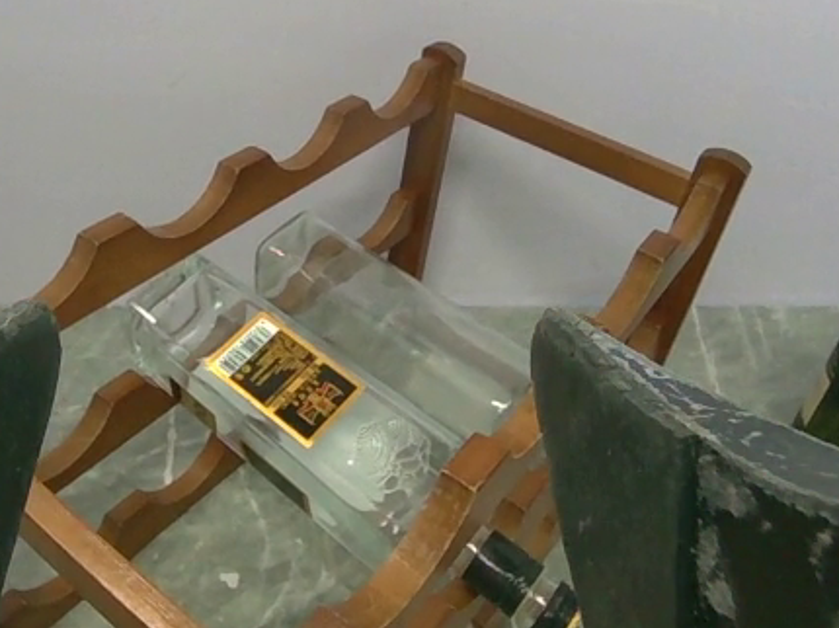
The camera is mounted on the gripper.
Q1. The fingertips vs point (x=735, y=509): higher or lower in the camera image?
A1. higher

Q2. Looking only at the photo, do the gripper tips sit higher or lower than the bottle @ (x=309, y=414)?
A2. higher

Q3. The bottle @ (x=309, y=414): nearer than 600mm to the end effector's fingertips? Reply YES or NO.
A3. YES

